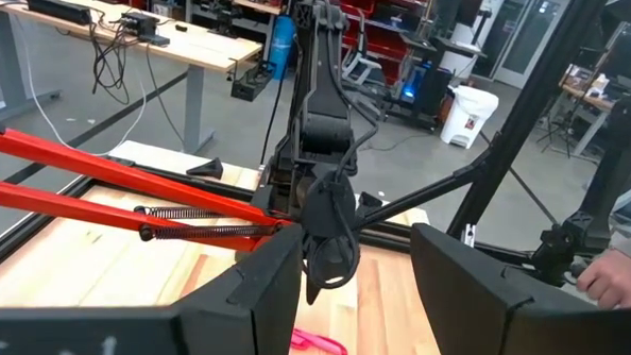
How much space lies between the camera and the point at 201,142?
2.48 m

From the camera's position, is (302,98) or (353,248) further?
(302,98)

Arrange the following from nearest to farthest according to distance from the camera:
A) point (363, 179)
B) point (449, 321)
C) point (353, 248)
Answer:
point (449, 321) → point (353, 248) → point (363, 179)

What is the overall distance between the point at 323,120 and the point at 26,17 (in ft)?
6.71

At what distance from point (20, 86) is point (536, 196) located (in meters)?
4.31

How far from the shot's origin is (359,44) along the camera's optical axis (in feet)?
11.14

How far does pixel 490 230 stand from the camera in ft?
8.35

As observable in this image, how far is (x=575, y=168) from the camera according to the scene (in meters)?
4.26

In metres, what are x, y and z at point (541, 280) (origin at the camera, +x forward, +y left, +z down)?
(0.736, -0.501, 0.227)

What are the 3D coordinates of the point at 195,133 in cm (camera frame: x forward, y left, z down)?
(232.2, 79.4, -29.4)

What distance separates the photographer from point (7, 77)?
2297mm

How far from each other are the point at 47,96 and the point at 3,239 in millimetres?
2700

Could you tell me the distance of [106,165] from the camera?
8.38 inches

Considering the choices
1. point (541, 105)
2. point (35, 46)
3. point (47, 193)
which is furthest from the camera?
point (35, 46)

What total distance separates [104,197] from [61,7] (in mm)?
1626

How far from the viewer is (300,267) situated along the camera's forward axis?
97 mm

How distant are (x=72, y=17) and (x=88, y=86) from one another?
139.2 cm

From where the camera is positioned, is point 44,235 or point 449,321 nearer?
point 449,321

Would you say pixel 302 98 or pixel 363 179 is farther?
pixel 363 179

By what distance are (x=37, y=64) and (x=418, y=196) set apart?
12.165 feet

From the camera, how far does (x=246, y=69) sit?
6.994 feet

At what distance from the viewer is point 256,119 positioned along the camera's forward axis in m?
3.17

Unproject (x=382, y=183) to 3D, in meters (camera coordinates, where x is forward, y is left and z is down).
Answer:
(2.740, -0.542, 0.047)
